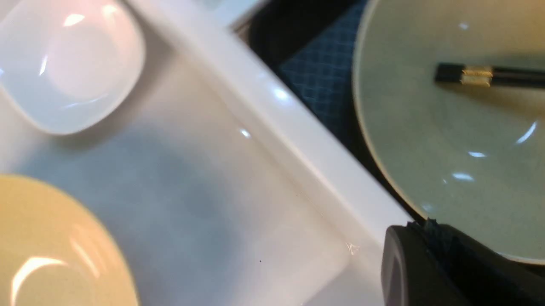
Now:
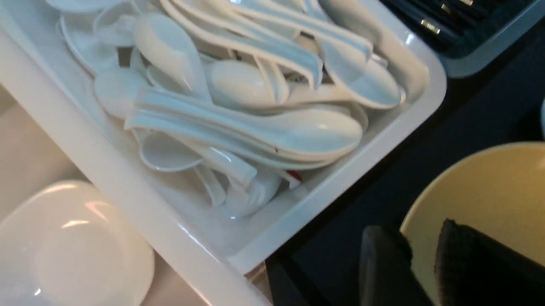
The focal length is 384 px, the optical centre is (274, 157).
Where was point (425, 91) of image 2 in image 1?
out of view
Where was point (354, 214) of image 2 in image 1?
[349, 22]
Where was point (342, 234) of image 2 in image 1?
[335, 42]
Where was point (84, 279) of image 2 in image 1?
[87, 70]
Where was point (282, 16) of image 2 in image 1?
out of view
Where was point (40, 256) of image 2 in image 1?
[48, 48]
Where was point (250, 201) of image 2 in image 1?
out of view
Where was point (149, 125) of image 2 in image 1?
out of view
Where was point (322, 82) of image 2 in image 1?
out of view
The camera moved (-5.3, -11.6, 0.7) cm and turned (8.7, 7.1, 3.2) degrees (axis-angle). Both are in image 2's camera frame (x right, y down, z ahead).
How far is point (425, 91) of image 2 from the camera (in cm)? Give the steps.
Same point in image 1: out of view, so can't triangulate
Depth by eye ~ 27.5 cm
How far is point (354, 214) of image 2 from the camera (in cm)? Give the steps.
Same point in image 1: (349, 22)
Lens distortion: small
With the camera's turn undone = (349, 22) rotated by (-8.7, -7.1, -3.2) degrees = (293, 84)
Shift in y = 84 - 214 = -130 px
Pixels from centre = 84 - 157 = -73 px
Depth = (focal length * move down - pixels from centre * move ahead) / shift = (384 * (-11.6) - (-73) * 0.7) / (-130) = (-4454.4 - (-51.1)) / (-130) = -4403.3 / (-130) = 33.9 cm
